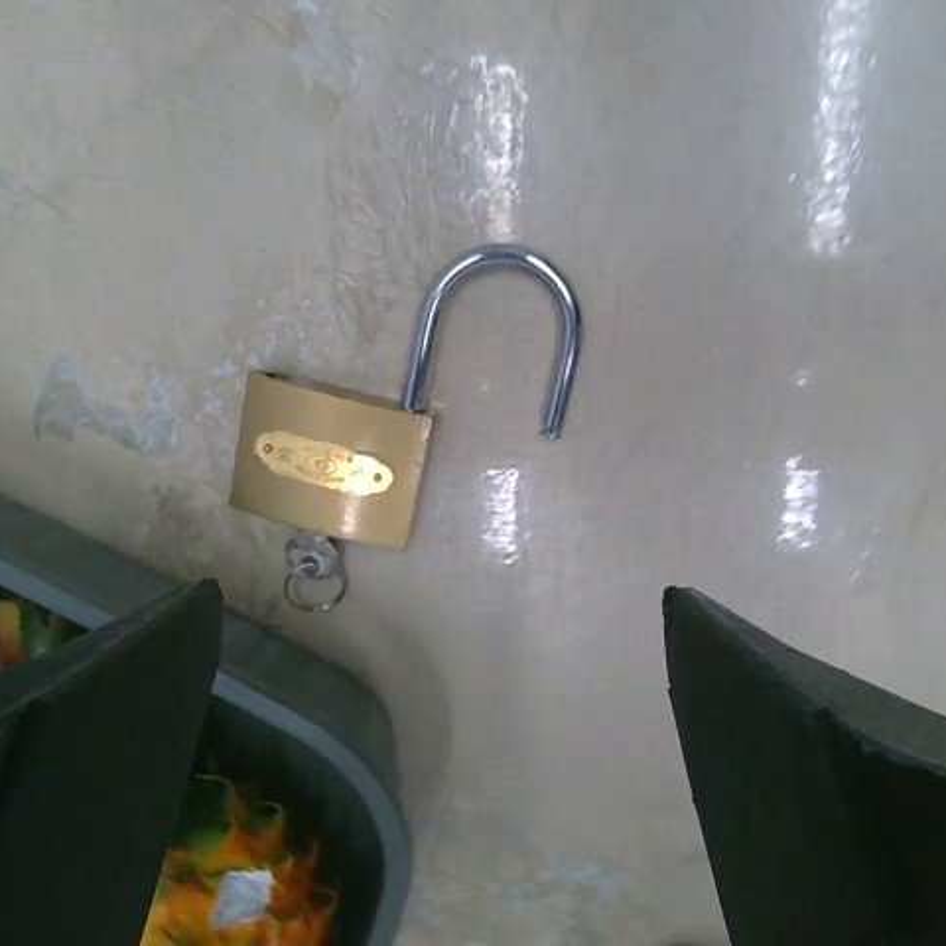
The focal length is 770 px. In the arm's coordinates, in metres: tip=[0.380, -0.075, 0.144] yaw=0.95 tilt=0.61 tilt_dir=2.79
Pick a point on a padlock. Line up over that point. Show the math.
Padlock: at (328, 458)
Spot straight below the gripper: (521, 455)
Error right in the picture ~ -0.064 m
Error up in the picture ~ 0.001 m
Picture right, in the arm's axes = (cos(yaw), sin(yaw)) = (cos(0.95), sin(0.95)) = (0.582, 0.813)
Picture up, in the arm's axes = (-sin(yaw), cos(yaw)) = (-0.813, 0.582)
Move = error right * picture right + error up * picture up = -0.064 * (0.582, 0.813) + 0.001 * (-0.813, 0.582) = (-0.038, -0.051) m
Goal = tip + move = (0.380, -0.075) + (-0.038, -0.051) = (0.342, -0.126) m
Distance to move = sqrt((-0.038)**2 + (-0.051)**2) = 0.064 m
Lined up before moving (within 0.02 m)? 0.064 >= 0.02, so no
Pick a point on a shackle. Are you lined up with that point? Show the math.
Shackle: at (499, 255)
Spot straight below the gripper: (521, 455)
Error right in the picture ~ -0.009 m
Error up in the picture ~ 0.069 m
Picture right, in the arm's axes = (cos(yaw), sin(yaw)) = (cos(0.95), sin(0.95)) = (0.582, 0.813)
Picture up, in the arm's axes = (-sin(yaw), cos(yaw)) = (-0.813, 0.582)
Move = error right * picture right + error up * picture up = -0.009 * (0.582, 0.813) + 0.069 * (-0.813, 0.582) = (-0.061, 0.033) m
Goal = tip + move = (0.380, -0.075) + (-0.061, 0.033) = (0.319, -0.042) m
Distance to move = sqrt((-0.061)**2 + 0.033**2) = 0.069 m
Lined up (within 0.02 m)? 0.069 >= 0.02, so no
